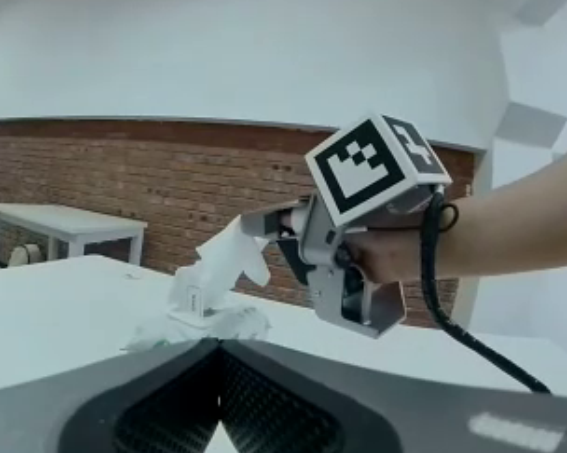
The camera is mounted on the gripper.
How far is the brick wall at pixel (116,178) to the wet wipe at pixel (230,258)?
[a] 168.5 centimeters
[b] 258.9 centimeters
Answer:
[a]
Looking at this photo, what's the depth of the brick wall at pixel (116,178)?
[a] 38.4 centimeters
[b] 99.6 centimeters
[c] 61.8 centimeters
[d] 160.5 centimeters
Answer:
[d]
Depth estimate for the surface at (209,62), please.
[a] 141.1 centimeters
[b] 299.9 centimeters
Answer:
[a]
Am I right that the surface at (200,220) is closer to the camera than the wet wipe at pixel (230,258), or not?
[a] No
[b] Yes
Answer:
[a]
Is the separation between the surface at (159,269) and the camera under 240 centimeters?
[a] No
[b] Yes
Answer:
[b]
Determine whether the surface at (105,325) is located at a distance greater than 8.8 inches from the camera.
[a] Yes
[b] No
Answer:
[a]
